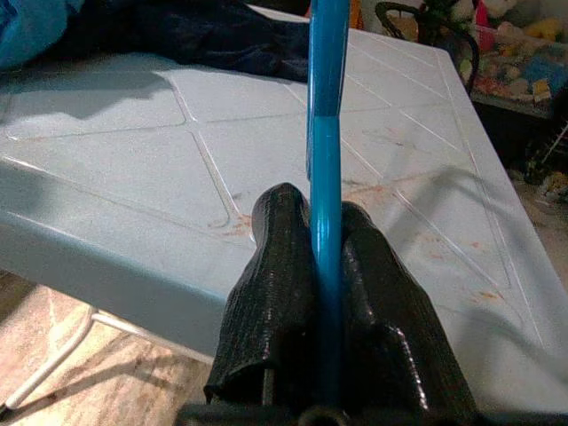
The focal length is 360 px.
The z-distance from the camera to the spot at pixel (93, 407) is 30.5 in.
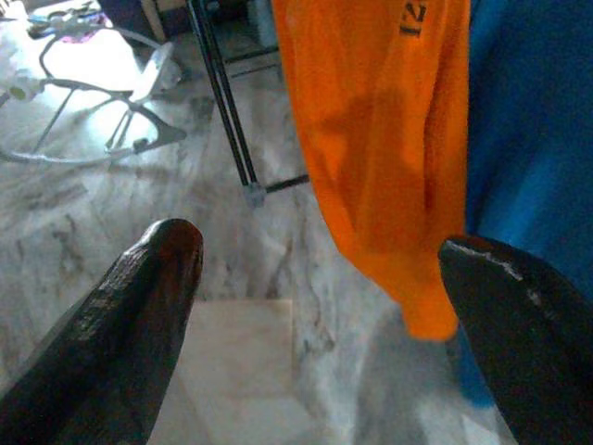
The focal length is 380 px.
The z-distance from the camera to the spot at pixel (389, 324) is 30.0 in.
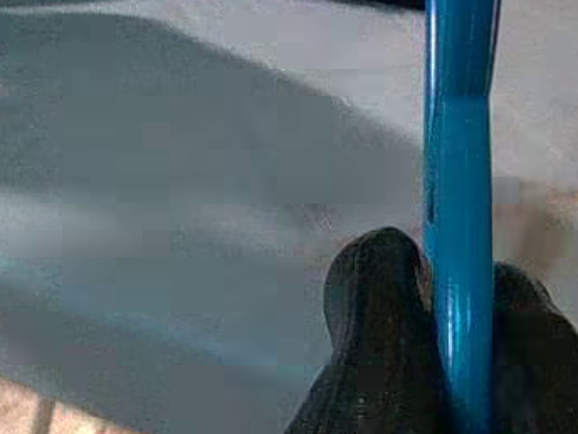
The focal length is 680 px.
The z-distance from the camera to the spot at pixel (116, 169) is 8.0 in.
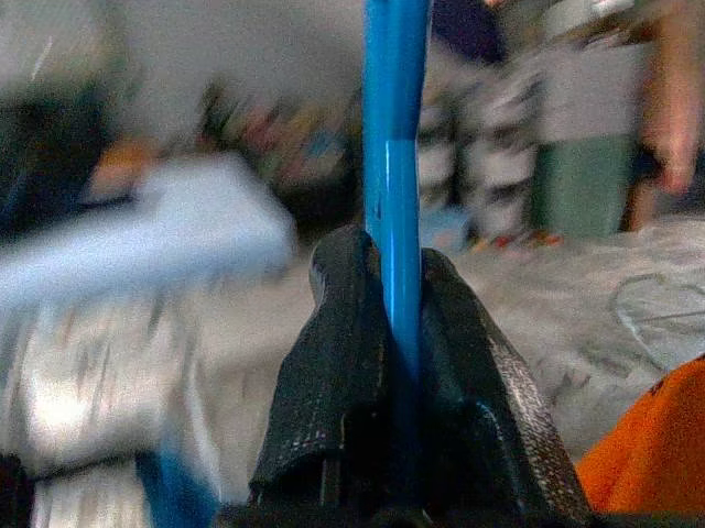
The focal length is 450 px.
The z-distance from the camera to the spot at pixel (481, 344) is 2.5 in.
